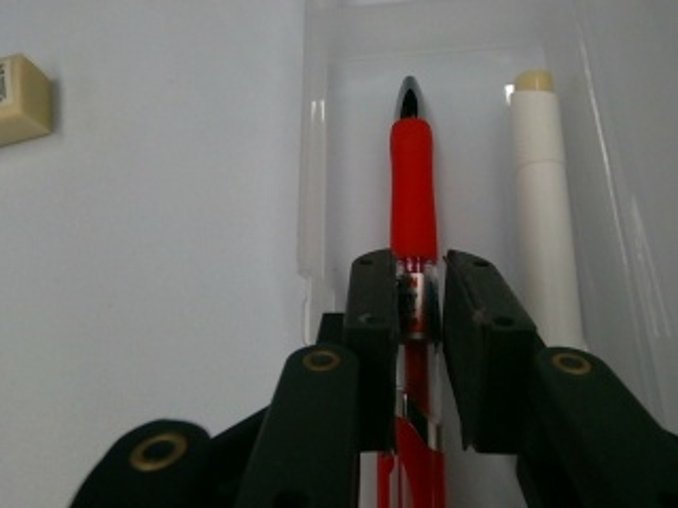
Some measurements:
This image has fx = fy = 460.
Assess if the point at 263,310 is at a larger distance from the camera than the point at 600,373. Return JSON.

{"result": true}

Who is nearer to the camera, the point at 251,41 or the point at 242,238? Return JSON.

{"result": "point at 242,238"}

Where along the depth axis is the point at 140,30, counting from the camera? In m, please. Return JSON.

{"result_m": 0.161}

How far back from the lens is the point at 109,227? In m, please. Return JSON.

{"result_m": 0.139}

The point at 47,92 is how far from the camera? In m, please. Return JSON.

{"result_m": 0.155}

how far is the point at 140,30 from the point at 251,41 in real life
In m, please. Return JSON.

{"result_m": 0.040}

